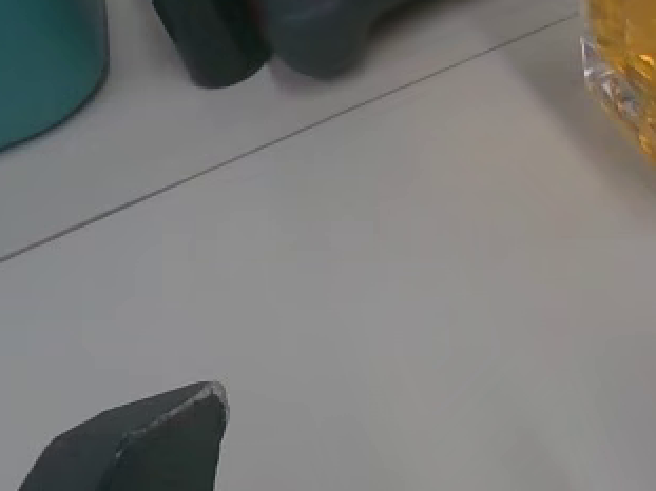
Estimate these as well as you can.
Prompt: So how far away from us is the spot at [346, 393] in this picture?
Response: 9.0 inches

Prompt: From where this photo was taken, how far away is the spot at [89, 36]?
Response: 15.0 inches

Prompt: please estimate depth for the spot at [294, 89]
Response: 13.9 inches

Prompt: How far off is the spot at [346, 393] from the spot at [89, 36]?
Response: 8.9 inches

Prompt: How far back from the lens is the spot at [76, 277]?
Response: 12.4 inches

